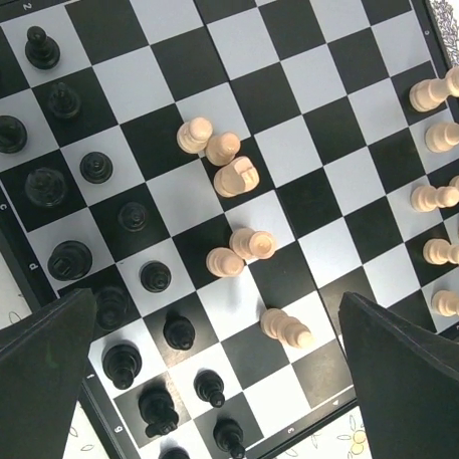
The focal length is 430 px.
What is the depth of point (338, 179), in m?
0.250
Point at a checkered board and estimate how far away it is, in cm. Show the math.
Position in the image: (298, 70)
Endpoints: (16, 277), (442, 57)
Apparent span = √((442 − 16)² + (277 − 57)²) = 479 px
Physical span ≈ 27.6 cm
Distance from the camera = focal length × physical span ÷ apparent span = 430 × 27.6 ÷ 479 = 24.8 cm
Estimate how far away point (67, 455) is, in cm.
23.4
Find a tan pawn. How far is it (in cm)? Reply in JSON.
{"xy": [449, 303], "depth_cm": 26.0}
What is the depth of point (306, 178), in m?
0.245
